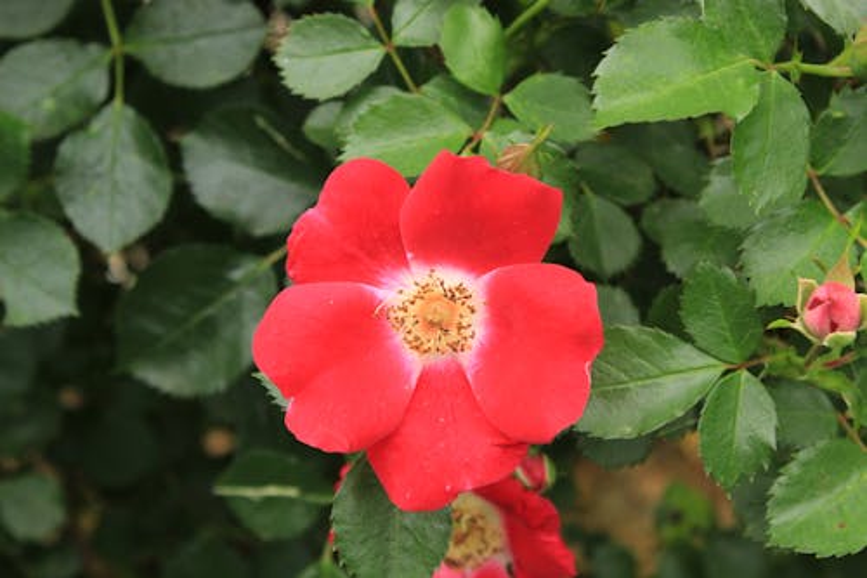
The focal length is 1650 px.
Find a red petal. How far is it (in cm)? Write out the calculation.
Pixel: (534, 349)
Edges: (524, 440), (545, 264)
Size in pixels = √((545 - 524)² + (440 - 264)²) = 177 px
Actual size ≈ 3.7 cm
Distance = focal length × actual size / size in pixels = 1650 × 3.7 / 177 = 34.5 cm
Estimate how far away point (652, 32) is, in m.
0.357
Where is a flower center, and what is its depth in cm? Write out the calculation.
Pixel: (434, 316)
Edges: (389, 308), (474, 328)
Size in pixels = √((474 - 389)² + (328 - 308)²) = 87 px
Actual size ≈ 2.0 cm
Distance = focal length × actual size / size in pixels = 1650 × 2.0 / 87 = 37.9 cm
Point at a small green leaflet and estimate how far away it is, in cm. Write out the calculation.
Pixel: (671, 75)
Edges: (597, 80), (755, 72)
Size in pixels = √((755 - 597)² + (80 - 72)²) = 158 px
Actual size ≈ 3.4 cm
Distance = focal length × actual size / size in pixels = 1650 × 3.4 / 158 = 35.5 cm
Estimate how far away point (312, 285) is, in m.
0.354
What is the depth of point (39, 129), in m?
0.460
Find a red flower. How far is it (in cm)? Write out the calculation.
Pixel: (430, 327)
Edges: (389, 167), (451, 497)
Size in pixels = √((451 - 389)² + (497 - 167)²) = 336 px
Actual size ≈ 7.2 cm
Distance = focal length × actual size / size in pixels = 1650 × 7.2 / 336 = 35.4 cm
